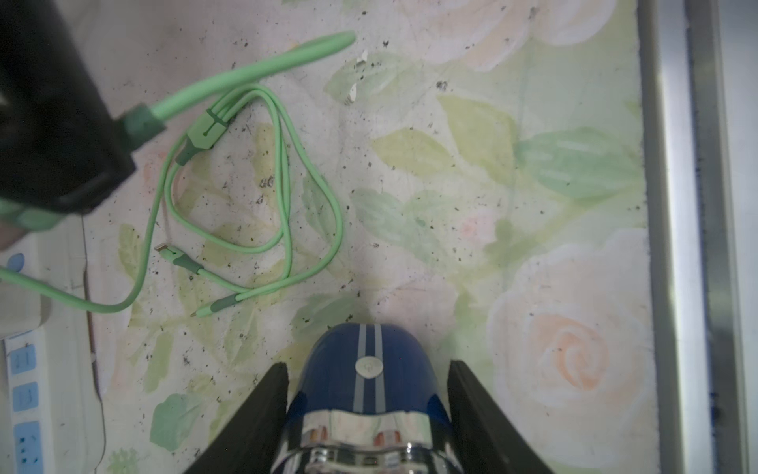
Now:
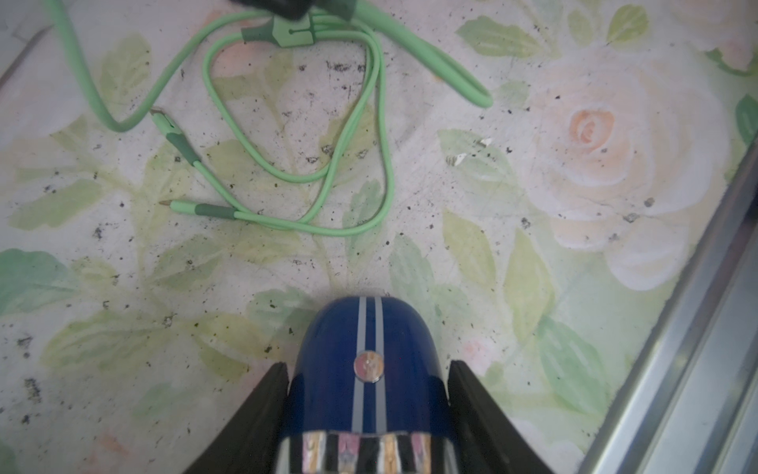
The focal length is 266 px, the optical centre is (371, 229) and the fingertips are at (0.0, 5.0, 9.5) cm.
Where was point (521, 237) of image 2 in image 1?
[447, 100]
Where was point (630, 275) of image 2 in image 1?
[575, 29]
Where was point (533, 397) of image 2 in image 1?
[556, 220]
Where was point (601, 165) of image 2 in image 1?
out of view
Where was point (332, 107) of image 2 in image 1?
[246, 151]
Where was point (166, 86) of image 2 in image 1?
[152, 238]
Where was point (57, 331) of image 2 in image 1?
[208, 436]
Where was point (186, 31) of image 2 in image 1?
[147, 192]
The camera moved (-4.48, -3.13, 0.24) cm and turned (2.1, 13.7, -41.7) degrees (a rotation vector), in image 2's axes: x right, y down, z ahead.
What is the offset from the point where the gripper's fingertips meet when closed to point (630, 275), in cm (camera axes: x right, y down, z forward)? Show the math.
In image 1: (575, 29)
Lens distortion: small
Without the rotation = (575, 29) rotated by (-2.1, -13.7, 41.7) degrees = (549, 206)
Parallax in x = 549 - 630 = -81 px
Pixels from centre = 549 - 371 = 178 px
Depth = (focal length · move right - pixels from centre · move ahead) / parallax = (266 · (-4.48) - 178 · 0.24) / (-81) = (-1191.68 - 42.72) / (-81) = -1234.4 / (-81) = 15.2 cm
Right of the camera = (x - centre x) · depth / focal length = (630 - 371) · 15.2 / 266 = 14.8 cm
Down from the camera = (y - centre y) · depth / focal length = (275 - 229) · 15.2 / 266 = 2.6 cm
From the fingertips = (right, down, depth) - fingertips = (14.8, 2.6, 15.2) - (0.0, 5.0, 9.5) = (14.8, -2.4, 5.7) cm
Between the fingers? no
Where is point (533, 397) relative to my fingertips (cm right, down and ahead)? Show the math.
In image 1: (556, 220)
Lens distortion: small
Without the rotation = (556, 220) rotated by (-2.1, -13.7, 41.7) degrees = (441, 321)
Parallax in x = 441 - 533 = -92 px
Pixels from centre = 441 - 371 = 70 px
Depth = (focal length · move right - pixels from centre · move ahead) / parallax = (266 · (-4.48) - 70 · 0.24) / (-92) = (-1191.68 - 16.8) / (-92) = -1208.48 / (-92) = 13.1 cm
Right of the camera ≈ 8.0 cm
Down from the camera ≈ 7.7 cm
From the fingertips = (right, down, depth) - fingertips = (8.0, 7.7, 13.1) - (0.0, 5.0, 9.5) = (8.0, 2.7, 3.6) cm
Between the fingers? no
